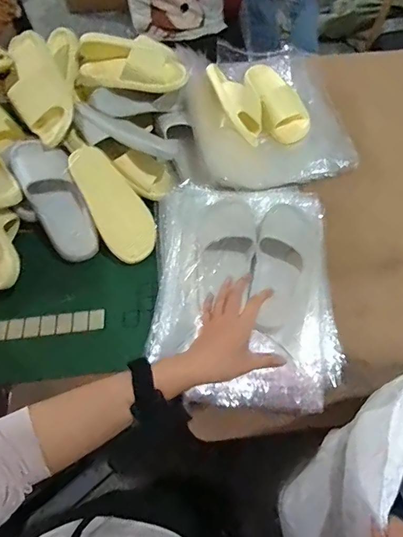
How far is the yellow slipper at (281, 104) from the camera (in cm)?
93.0
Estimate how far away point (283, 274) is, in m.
0.706
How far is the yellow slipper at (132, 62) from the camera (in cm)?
87.6
